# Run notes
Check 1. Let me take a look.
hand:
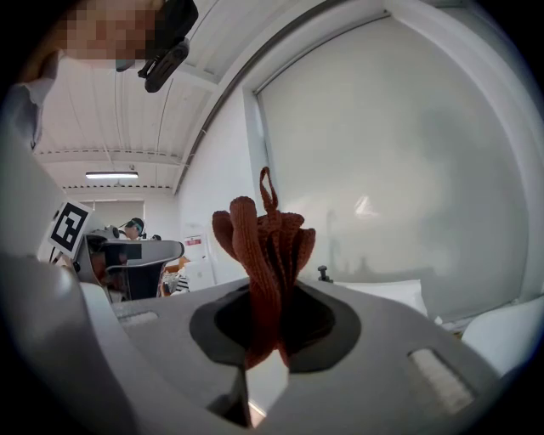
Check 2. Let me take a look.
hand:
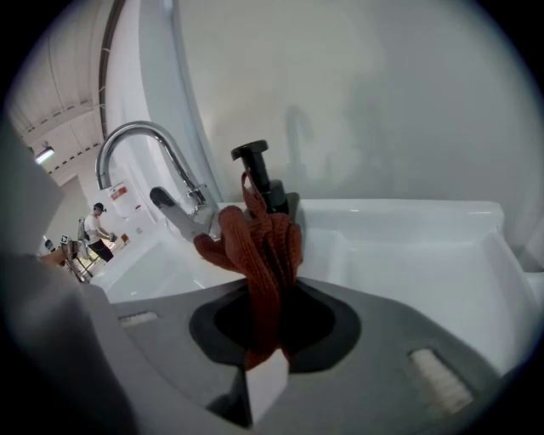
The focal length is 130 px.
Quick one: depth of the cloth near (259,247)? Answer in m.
0.08 m
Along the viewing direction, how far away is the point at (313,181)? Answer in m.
0.33 m
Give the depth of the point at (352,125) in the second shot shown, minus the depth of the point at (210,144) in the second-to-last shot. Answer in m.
-1.31 m
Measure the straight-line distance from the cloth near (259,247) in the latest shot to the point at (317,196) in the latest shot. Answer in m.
0.30 m
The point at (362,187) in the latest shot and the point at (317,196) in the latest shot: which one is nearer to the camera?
the point at (362,187) in the latest shot
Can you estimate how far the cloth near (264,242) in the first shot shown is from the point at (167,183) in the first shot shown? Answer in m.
4.47 m
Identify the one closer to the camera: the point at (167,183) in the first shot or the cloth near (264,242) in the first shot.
the cloth near (264,242) in the first shot
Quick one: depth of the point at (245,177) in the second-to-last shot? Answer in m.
0.94 m
